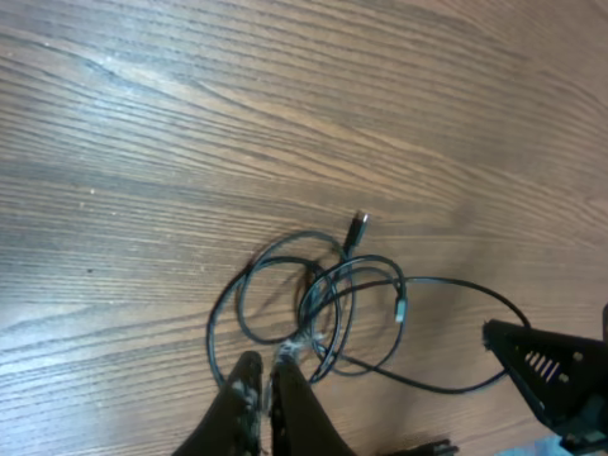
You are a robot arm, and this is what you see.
| farther from lens, point 369,103 or point 99,134 | point 369,103 |
| lens-to-point 167,148 distance | 27.3 cm |
| distance camera to point 502,380 | 62.3 cm |
| farther from viewpoint point 185,405 vs point 546,307 | point 546,307 |
| sensor-to-point 8,94 distance | 21.7 cm |
| range point 8,94 to point 546,307 | 69.4 cm |
